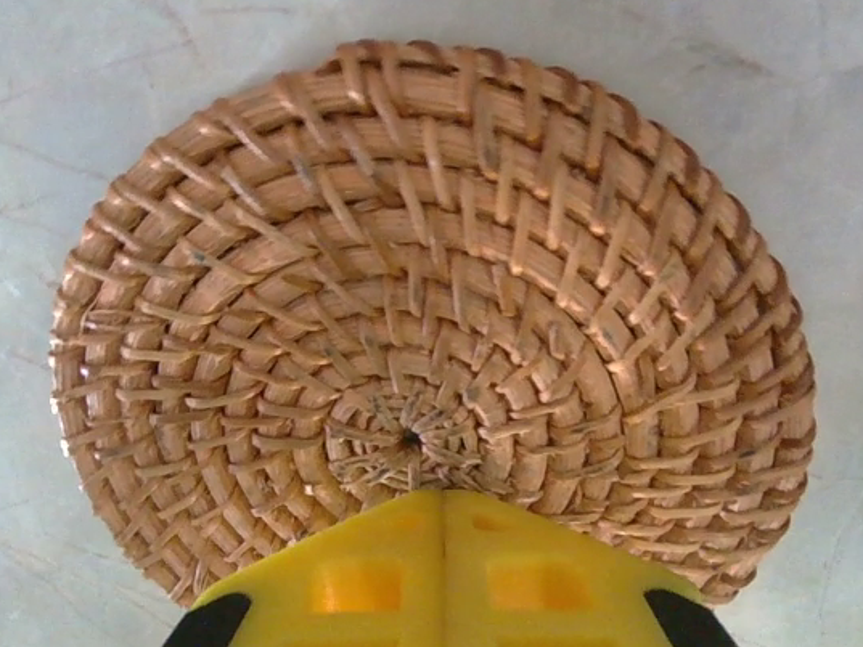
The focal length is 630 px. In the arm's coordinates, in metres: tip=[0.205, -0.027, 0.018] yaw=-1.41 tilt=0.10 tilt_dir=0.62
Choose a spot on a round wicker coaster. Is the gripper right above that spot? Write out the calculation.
Round wicker coaster: pixel (433, 381)
Spot straight below the gripper: (445, 500)
Gap right in the image ≈ -0.001 m
Gap up in the image ≈ 0.024 m
Image right, in the arm's axes = (cos(yaw), sin(yaw)) = (cos(-1.41), sin(-1.41)) = (0.160, -0.987)
Image up, in the arm's axes = (-sin(yaw), cos(yaw)) = (0.987, 0.160)
Move = gap right × image right + gap up × image up = -0.001 × (0.160, -0.987) + 0.024 × (0.987, 0.160) = (0.024, 0.005) m
Goal = tip + move = (0.205, -0.027) + (0.024, 0.005) = (0.229, -0.022) m
Distance to move = √(0.024² + 0.005²) = 0.025 m
Lined up (within 0.02 m)? 0.025 ≥ 0.02, so no
